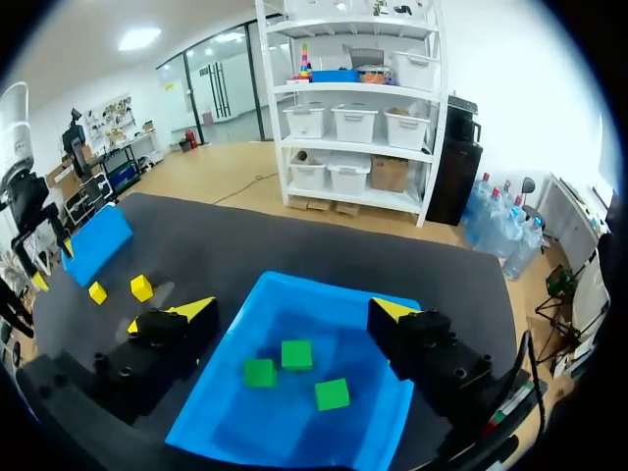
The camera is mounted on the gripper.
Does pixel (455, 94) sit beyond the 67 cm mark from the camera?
yes
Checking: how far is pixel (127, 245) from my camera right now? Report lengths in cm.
Roughly 38.7 cm from the viewpoint.
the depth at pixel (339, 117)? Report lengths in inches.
Pixel (339, 117) sits about 45.4 in away.
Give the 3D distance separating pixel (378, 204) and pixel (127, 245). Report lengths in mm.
About 1431 mm, straight-line.
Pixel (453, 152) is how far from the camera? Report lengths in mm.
It's roughly 1018 mm from the lens.
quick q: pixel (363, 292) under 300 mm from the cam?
yes
